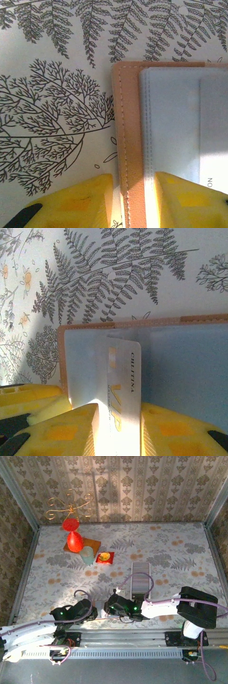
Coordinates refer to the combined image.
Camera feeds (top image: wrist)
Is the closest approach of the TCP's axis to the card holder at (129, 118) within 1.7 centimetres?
No
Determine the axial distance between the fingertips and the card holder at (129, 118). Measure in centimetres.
1.1
